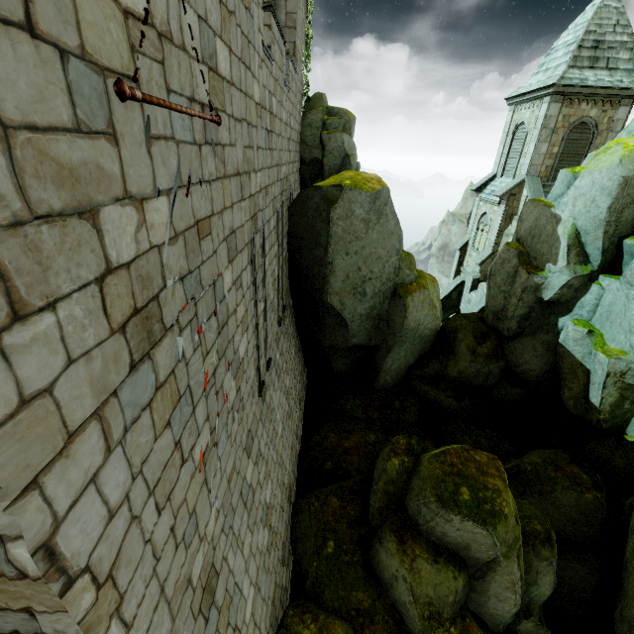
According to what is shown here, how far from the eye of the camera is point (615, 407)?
397 inches

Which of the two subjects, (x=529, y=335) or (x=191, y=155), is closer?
(x=191, y=155)

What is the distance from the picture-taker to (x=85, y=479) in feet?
5.90

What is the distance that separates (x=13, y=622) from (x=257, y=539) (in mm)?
4977

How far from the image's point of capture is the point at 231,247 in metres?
4.38

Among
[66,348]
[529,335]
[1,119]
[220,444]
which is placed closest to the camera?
[1,119]

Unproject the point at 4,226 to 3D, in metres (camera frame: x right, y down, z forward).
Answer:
(-1.23, -0.36, 1.25)

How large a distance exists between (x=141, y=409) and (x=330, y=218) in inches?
320

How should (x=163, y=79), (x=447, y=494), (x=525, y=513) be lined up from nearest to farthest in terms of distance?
(x=163, y=79) → (x=447, y=494) → (x=525, y=513)

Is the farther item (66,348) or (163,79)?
(163,79)

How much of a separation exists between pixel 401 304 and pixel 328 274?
3212mm

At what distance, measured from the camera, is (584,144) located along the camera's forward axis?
65.6 feet

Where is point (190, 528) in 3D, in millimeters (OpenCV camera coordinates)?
(-1369, 2292, 3436)

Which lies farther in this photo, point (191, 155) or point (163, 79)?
point (191, 155)

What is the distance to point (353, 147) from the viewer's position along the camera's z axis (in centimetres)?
1438

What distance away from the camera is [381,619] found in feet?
22.6

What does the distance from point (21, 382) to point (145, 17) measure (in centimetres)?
236

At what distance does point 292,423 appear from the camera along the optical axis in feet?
35.4

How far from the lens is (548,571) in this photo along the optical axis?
7.32 meters

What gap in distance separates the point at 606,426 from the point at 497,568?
700cm

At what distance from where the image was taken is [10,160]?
50.1 inches

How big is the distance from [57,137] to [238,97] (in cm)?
357

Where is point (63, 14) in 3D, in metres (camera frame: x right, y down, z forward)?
(-1.18, -1.40, 1.47)
